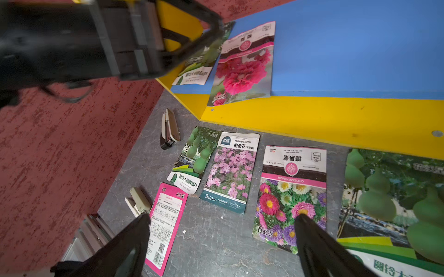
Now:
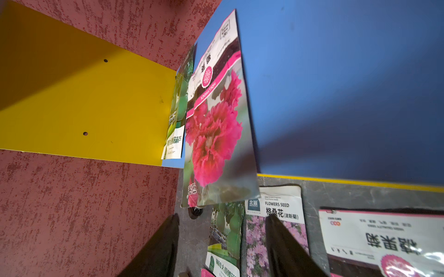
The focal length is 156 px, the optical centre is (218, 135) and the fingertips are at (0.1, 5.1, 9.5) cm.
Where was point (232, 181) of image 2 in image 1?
[256, 91]
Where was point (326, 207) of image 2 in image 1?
[270, 144]
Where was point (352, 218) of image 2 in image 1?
[280, 149]
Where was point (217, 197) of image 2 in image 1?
[243, 98]
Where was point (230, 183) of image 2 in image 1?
[255, 91]
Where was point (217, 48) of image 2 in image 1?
[258, 33]
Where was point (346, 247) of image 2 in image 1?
[273, 161]
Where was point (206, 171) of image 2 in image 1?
[237, 88]
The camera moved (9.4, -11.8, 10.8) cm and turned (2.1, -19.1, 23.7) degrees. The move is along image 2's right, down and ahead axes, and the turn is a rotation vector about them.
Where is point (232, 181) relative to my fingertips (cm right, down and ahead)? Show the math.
Same point in image 1: (256, 91)
Lens distortion: small
Corrected for the turn = (256, 91) rotated by (-2.1, 19.1, -23.7) degrees = (292, 68)
Disparity in y = 68 - 181 = -113 px
Pixels from centre = 68 - 135 = -67 px
Depth = (focal length × move down - pixels from centre × move ahead) / disparity = (156 × (-11.8) - (-67) × 10.8) / (-113) = (-1840.8 - (-723.6)) / (-113) = -1117.2 / (-113) = 9.9 cm
Right of the camera ≈ 0.8 cm
Down from the camera ≈ 2.7 cm
From the fingertips = (right, down, depth) - fingertips = (0.8, 2.7, 9.9) - (0.1, 5.1, 9.5) = (0.7, -2.4, 0.4) cm
Between the fingers? no
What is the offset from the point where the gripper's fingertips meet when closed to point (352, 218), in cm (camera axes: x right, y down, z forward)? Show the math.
Same point in image 1: (280, 149)
Lens distortion: small
Corrected for the turn = (280, 149) rotated by (-2.1, 19.1, -23.7) degrees = (353, 114)
Disparity in y = 114 - 218 = -104 px
Pixels from centre = 114 - 135 = -21 px
Depth = (focal length × move down - pixels from centre × move ahead) / disparity = (156 × (-11.8) - (-21) × 10.8) / (-104) = (-1840.8 - (-226.8)) / (-104) = -1614 / (-104) = 15.5 cm
Right of the camera ≈ 13.3 cm
Down from the camera ≈ 7.7 cm
From the fingertips = (right, down, depth) - fingertips = (13.3, 7.7, 15.5) - (0.1, 5.1, 9.5) = (13.2, 2.6, 6.0) cm
Between the fingers? no
